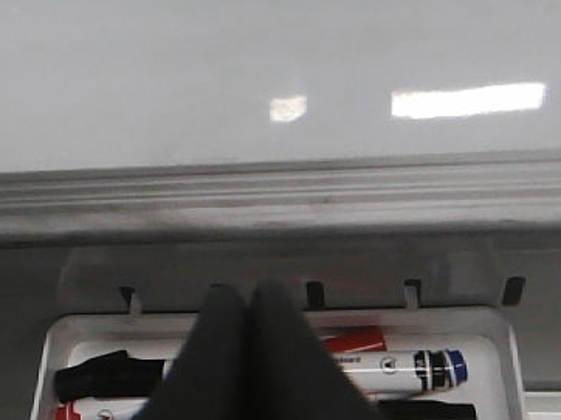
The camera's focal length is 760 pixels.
The spot at (x=258, y=352) sits 3.8 inches from the camera.
The picture puts the spot at (x=268, y=361) at a depth of 3.6 inches.
Seen from the camera, the spot at (x=0, y=169) lies at a depth of 8.1 inches.
Relative to the camera, the spot at (x=53, y=341) sits at a depth of 13.4 inches.
The spot at (x=115, y=316) has a depth from the camera of 13.5 inches.
The spot at (x=326, y=17) lies at roughly 7.4 inches from the camera.
The spot at (x=86, y=188) lies at roughly 8.0 inches from the camera.
